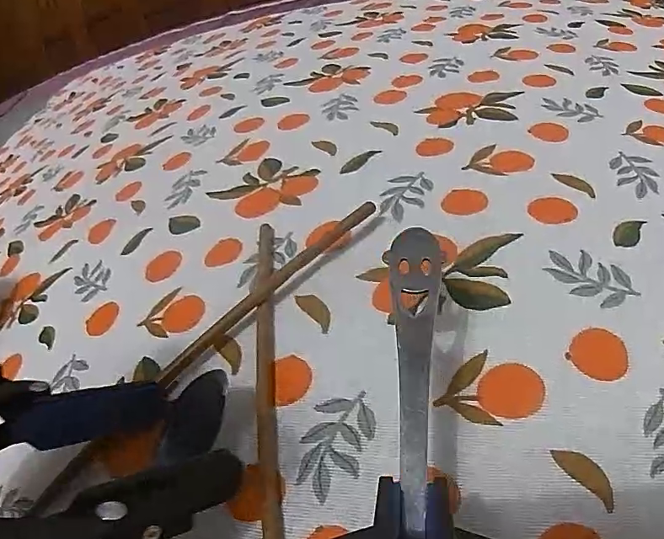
Could you estimate how far the smiley-handled spoon near 415,339 is from the camera? Use a full sentence.
The smiley-handled spoon near 415,339 lies at roughly 0.145 m from the camera.
Could you estimate how far the point at 95,529 is from the camera? Use a full sentence.
The point at 95,529 lies at roughly 0.101 m from the camera.
Could you estimate how far the point at 224,488 is from the camera? Use a full sentence.
The point at 224,488 lies at roughly 0.144 m from the camera.
Could you estimate how far the point at 635,107 is from the camera? Use a full sentence.
The point at 635,107 lies at roughly 0.260 m from the camera.
